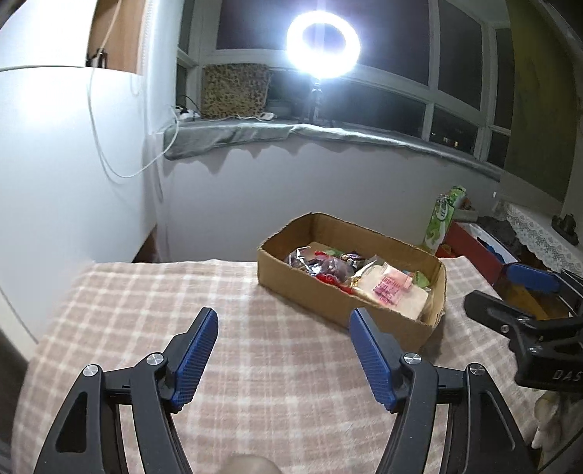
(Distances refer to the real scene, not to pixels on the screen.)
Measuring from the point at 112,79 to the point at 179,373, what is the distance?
0.635 meters

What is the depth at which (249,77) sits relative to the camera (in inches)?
43.94

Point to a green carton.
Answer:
[442, 220]

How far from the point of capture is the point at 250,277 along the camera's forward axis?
0.366 metres

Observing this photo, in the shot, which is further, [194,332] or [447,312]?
[447,312]

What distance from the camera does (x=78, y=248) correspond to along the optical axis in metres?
0.324

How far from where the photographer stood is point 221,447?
145 mm

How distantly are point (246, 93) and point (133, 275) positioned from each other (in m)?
1.206

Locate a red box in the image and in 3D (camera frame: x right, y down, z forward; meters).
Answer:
(479, 251), at (0.680, 0.041, 0.670)

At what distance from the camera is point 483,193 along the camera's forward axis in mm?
903

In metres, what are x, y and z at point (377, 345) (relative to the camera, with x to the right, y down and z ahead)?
(0.033, 0.041, 0.081)

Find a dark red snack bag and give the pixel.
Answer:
[331,268]

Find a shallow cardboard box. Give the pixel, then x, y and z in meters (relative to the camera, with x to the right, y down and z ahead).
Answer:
(296, 278), at (0.007, 0.052, 0.298)

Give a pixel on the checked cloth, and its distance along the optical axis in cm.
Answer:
(250,360), 24.1 cm

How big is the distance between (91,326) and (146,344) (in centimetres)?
10.2

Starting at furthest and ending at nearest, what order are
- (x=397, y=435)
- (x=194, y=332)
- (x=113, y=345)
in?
(x=113, y=345) → (x=194, y=332) → (x=397, y=435)

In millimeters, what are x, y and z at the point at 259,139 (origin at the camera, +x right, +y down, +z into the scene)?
(-96, -299, 688)

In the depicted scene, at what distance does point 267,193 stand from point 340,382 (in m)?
0.641

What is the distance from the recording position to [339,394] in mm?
209

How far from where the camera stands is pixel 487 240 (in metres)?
0.745

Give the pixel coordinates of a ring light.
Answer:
[323,39]

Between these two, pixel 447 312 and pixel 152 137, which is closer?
pixel 447 312

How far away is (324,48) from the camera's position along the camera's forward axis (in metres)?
0.645
